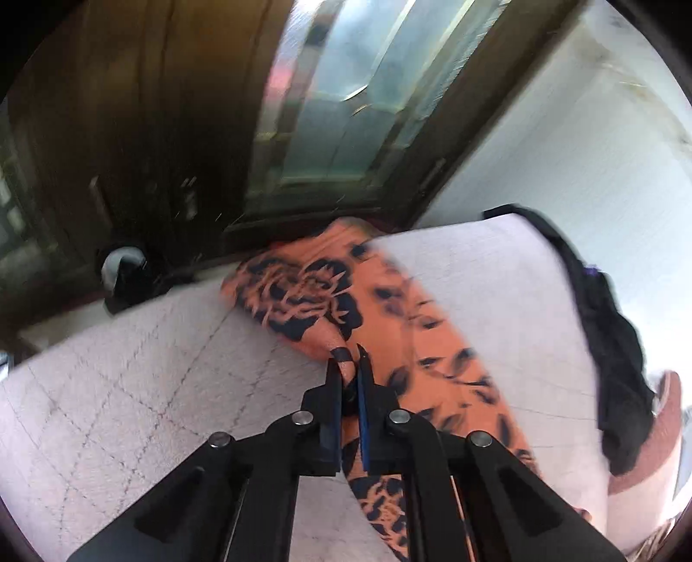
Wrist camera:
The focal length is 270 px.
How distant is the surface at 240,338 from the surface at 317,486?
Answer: ~88mm
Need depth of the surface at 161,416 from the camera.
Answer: Close to 98mm.
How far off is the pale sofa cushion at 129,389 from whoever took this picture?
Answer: The depth is 98mm.
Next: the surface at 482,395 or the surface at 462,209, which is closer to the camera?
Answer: Going with the surface at 482,395.
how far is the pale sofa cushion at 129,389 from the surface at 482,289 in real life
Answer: I'd say 275mm.
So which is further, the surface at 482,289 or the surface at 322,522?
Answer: The surface at 482,289 is the more distant one.
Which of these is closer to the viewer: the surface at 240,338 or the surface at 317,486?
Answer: The surface at 317,486 is closest.
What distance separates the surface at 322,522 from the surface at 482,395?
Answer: Around 129mm, point to point.
